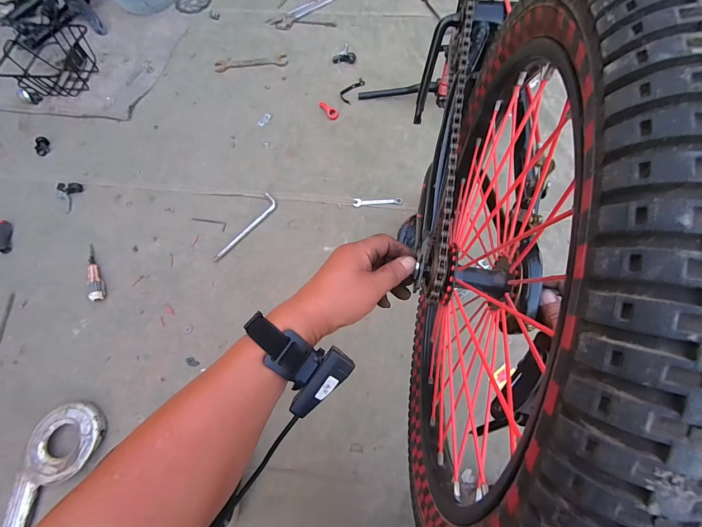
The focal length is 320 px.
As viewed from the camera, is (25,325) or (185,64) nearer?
(25,325)

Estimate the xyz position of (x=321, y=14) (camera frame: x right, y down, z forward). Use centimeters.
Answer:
(-11.1, -94.1, 120.0)

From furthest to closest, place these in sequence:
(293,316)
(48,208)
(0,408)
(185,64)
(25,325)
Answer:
(185,64) > (48,208) > (25,325) > (0,408) > (293,316)

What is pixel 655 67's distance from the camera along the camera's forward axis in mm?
106

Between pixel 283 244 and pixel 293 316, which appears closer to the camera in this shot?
pixel 293 316

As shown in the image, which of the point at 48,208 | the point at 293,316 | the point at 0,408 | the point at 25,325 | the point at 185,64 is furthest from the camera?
the point at 185,64

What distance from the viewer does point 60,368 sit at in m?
0.79

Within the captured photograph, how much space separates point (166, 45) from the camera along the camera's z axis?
1.18 meters

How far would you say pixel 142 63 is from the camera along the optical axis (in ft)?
3.78

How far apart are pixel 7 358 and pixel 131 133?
71.9 cm

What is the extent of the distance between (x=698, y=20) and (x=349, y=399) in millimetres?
750

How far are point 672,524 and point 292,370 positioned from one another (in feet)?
0.78

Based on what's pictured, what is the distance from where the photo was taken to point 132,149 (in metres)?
1.01

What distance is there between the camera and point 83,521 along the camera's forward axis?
197 mm

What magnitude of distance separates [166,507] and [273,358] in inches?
4.56

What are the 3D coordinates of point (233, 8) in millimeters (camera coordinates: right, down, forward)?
(-459, -994, 1237)

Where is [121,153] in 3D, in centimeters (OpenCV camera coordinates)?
(-73.4, -35.0, 101.1)

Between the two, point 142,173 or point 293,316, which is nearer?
point 293,316

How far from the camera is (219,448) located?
24.1 centimetres

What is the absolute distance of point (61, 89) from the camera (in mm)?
1079

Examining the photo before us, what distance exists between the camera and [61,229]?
917 mm

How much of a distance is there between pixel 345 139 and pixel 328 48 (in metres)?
0.40

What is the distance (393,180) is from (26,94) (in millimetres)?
1242
